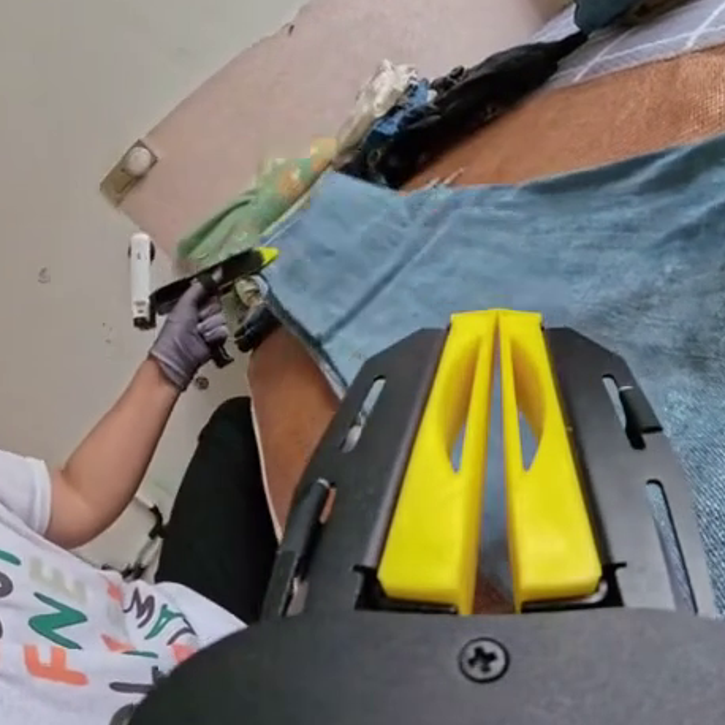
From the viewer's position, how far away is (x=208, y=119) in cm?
191.8

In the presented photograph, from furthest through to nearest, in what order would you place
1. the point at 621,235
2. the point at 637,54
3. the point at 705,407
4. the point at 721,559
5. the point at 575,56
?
the point at 575,56 → the point at 637,54 → the point at 621,235 → the point at 705,407 → the point at 721,559

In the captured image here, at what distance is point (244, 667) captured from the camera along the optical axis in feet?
0.177

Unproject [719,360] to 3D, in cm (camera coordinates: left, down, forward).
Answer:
(-20.5, 0.2, 20.3)

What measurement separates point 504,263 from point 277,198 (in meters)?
1.393

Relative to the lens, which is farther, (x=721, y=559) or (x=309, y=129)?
(x=309, y=129)

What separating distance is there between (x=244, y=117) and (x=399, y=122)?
108.9 centimetres

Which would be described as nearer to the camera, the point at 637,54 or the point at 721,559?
the point at 721,559

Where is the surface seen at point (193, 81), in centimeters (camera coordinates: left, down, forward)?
(88.5, -125.0, 185.9)

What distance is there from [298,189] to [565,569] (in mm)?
1755

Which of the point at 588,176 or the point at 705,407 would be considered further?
the point at 588,176

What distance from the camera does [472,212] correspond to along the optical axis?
23.88 inches

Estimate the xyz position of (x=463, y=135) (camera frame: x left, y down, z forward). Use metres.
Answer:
(-0.250, -0.638, 1.141)

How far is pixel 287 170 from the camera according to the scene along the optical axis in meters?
1.711

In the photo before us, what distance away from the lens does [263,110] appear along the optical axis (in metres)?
1.966

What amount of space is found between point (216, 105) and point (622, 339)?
2199 mm

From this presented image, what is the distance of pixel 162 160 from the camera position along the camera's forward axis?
6.289 feet

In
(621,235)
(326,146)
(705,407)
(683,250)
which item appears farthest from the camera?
(326,146)

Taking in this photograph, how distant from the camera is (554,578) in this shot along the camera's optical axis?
59 mm

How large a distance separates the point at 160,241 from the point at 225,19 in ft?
3.566

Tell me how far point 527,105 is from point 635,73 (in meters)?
0.329

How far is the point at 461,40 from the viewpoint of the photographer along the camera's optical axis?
2062 mm

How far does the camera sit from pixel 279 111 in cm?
198.3
